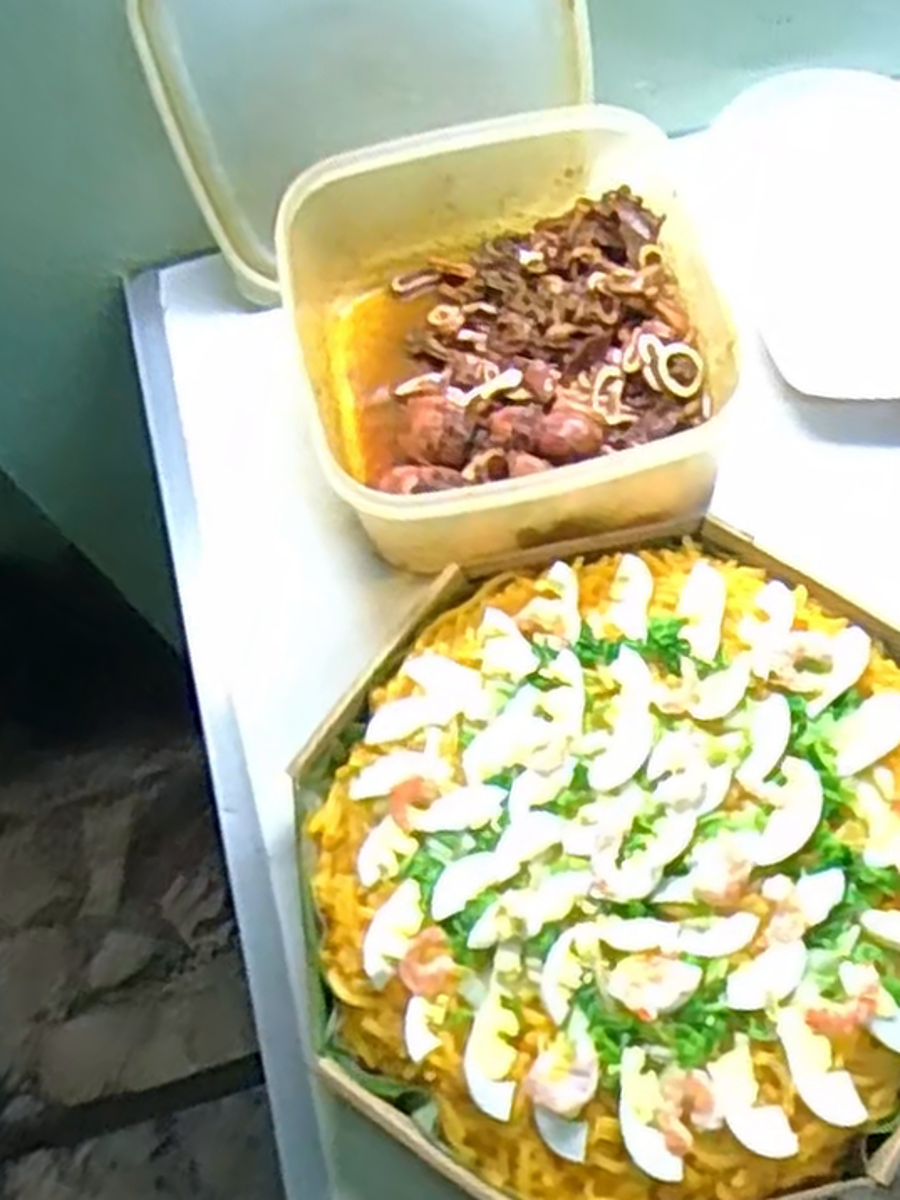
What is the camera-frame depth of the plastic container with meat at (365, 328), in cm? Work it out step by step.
Opposite edges: (308, 408), (735, 313)
True size across the line of sight ~ 23.1 cm
Apparent size = sqrt((735 - 308)**2 + (408 - 313)**2) = 437 px
Focal length ~ 1160 px
Depth = focal length * true size / apparent size = 1160 * 23.1 / 437 = 61.3 cm
